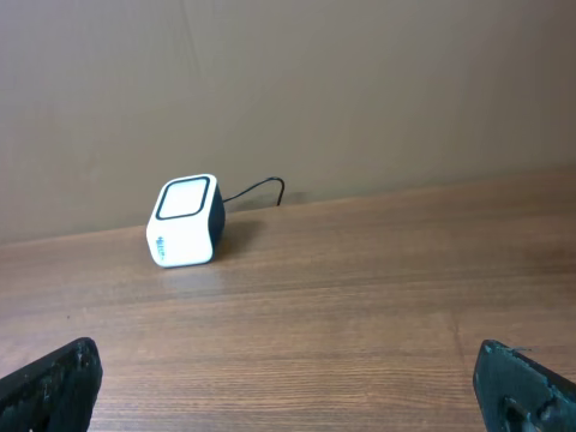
For this image, determine the depth of pixel 329,264. Roughly is fine.
47 centimetres
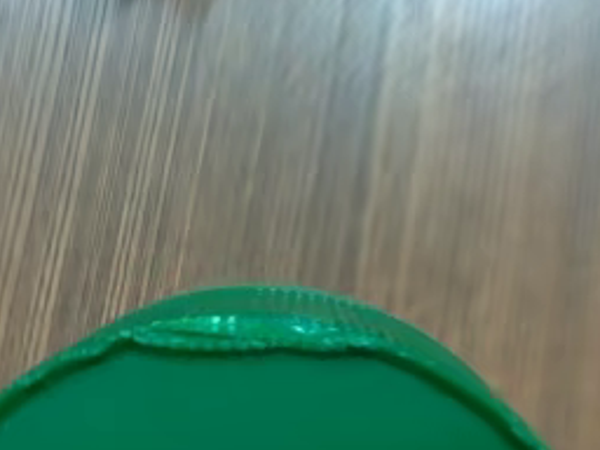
For this image, determine the depth of pixel 331,5. Roughly is fine.
22 centimetres
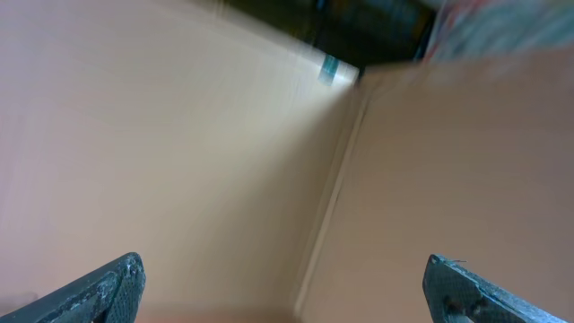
For this image, determine the depth of pixel 541,193. Roughly is fine.
47 centimetres
